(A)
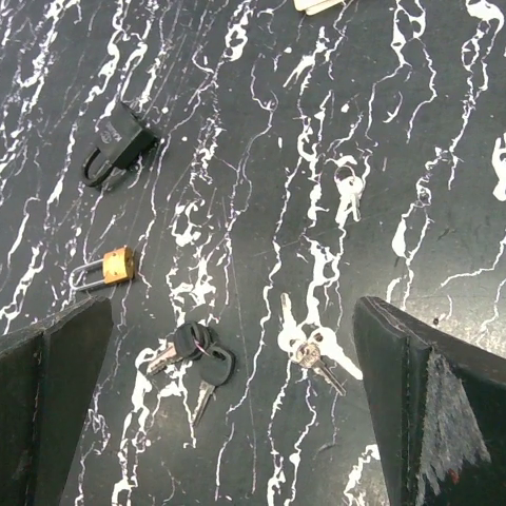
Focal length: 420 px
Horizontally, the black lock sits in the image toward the left.
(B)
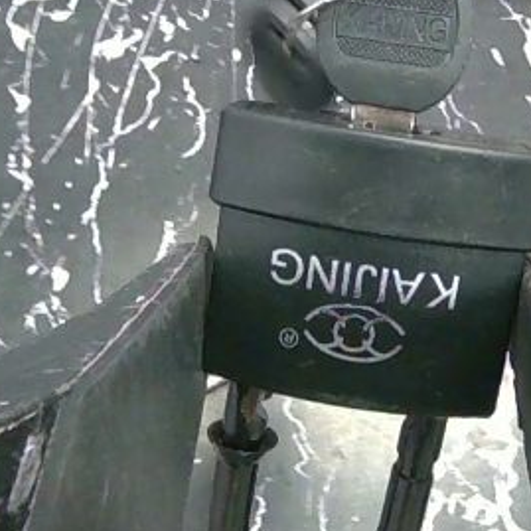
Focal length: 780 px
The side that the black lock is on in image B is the right.
